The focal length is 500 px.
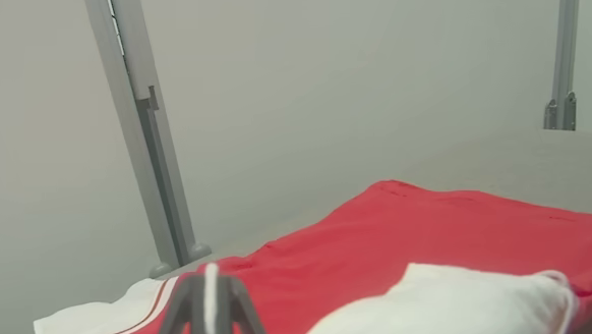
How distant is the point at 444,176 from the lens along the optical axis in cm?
62.0

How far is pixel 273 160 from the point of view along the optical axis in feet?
2.708

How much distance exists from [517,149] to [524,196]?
15.1cm

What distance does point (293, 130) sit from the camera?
841 millimetres

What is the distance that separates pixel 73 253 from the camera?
0.630 metres

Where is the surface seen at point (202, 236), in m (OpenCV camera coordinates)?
(-0.144, 0.108, 0.763)

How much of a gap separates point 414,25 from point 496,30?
0.770 feet

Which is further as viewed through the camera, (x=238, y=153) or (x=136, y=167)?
(x=238, y=153)

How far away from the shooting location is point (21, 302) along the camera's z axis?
58.9 cm

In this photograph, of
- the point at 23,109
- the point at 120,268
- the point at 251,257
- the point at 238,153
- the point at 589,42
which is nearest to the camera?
the point at 251,257

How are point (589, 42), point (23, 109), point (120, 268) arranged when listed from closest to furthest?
point (23, 109)
point (120, 268)
point (589, 42)

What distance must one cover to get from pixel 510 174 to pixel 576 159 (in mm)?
82

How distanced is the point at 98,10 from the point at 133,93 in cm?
11.0

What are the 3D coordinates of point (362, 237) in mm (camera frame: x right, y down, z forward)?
(56, 61, 430)

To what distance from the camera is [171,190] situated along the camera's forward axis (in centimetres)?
72.2

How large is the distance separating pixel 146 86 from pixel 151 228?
0.652ft

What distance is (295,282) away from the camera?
37.4 centimetres

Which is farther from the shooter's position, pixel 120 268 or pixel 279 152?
pixel 279 152

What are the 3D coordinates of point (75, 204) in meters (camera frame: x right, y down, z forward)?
(-0.290, 0.046, 0.629)

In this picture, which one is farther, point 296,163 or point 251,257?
point 296,163

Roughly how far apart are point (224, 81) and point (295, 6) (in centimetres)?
16.6

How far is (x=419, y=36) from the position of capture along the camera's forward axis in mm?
984

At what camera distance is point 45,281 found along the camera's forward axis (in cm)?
60.7
